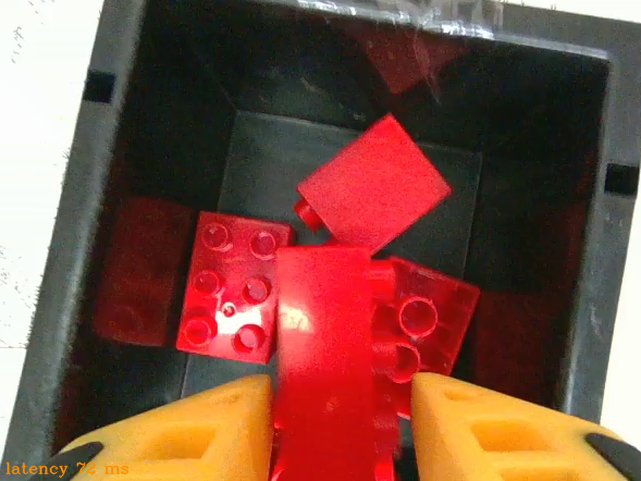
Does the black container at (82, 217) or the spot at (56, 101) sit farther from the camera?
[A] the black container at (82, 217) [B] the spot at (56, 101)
[B]

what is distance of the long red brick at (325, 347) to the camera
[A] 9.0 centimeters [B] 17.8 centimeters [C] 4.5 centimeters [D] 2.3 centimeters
[A]

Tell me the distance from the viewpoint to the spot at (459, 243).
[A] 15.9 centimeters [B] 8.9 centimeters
[A]

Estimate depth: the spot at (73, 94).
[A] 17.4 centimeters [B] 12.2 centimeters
[A]

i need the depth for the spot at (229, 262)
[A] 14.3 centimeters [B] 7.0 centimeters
[A]

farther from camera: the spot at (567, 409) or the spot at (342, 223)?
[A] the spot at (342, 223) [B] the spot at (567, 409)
[A]

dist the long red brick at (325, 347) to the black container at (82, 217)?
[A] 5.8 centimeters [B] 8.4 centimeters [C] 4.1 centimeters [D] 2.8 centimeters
[A]

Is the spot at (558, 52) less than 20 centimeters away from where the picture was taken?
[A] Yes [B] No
[A]

